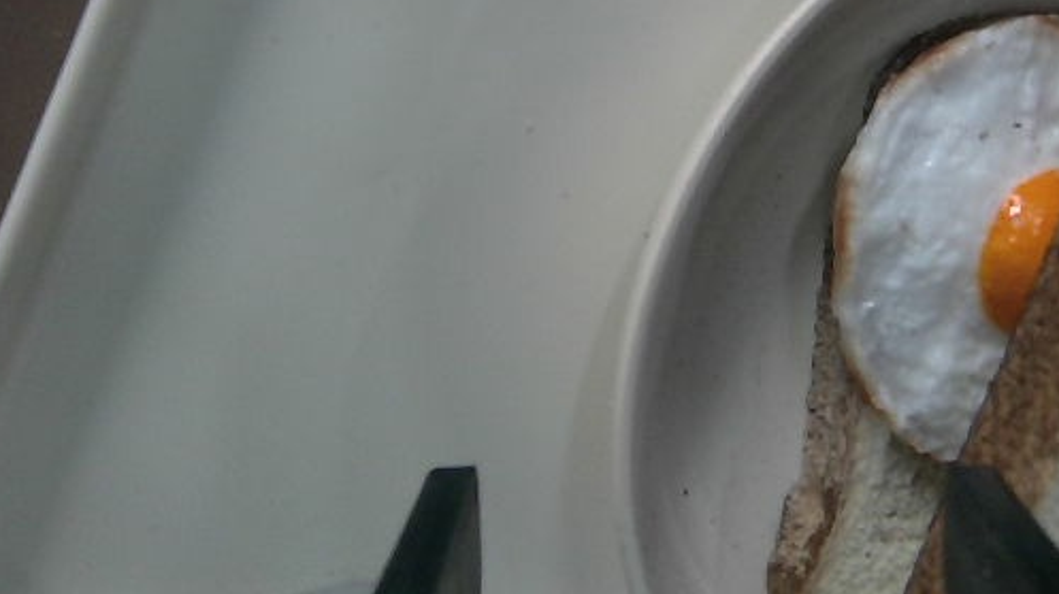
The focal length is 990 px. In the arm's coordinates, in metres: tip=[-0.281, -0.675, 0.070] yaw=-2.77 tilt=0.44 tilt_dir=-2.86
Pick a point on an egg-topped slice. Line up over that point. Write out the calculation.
Egg-topped slice: pixel (930, 248)
Where the gripper would land: (551, 369)
Offset right in the image ≈ 0.076 m
Offset up in the image ≈ 0.029 m
Image right, in the arm's axes = (cos(yaw), sin(yaw)) = (cos(-2.77), sin(-2.77)) = (-0.932, -0.363)
Image up, in the arm's axes = (-sin(yaw), cos(yaw)) = (0.363, -0.932)
Move = offset right × image right + offset up × image up = 0.076 × (-0.932, -0.363) + 0.029 × (0.363, -0.932) = (-0.060, -0.055) m
Target = tip + move = (-0.281, -0.675) + (-0.060, -0.055) = (-0.341, -0.730) m
Distance to move = √((-0.060)² + (-0.055)²) = 0.081 m
Lined up to begin with (within 0.02 m)? 0.081 ≥ 0.02, so no
